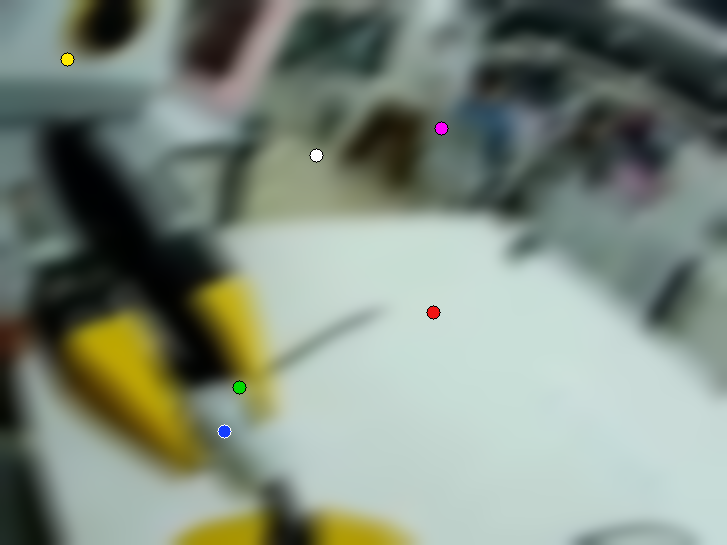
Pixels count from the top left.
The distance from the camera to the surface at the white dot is 4.007 meters.
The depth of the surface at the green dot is 0.117 meters.
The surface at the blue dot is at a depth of 0.104 meters.
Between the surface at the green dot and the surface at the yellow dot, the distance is 0.115 meters.
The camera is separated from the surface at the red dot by 0.655 meters.
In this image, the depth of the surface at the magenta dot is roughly 2.915 meters.
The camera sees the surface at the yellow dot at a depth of 0.102 meters.
